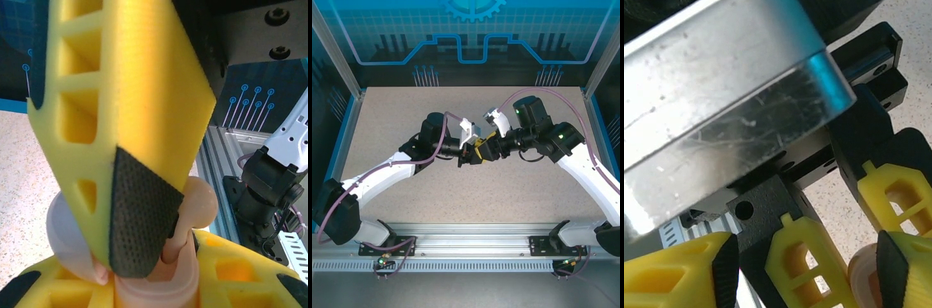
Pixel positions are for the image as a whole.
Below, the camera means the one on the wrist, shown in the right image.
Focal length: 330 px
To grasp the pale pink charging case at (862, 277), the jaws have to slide right.
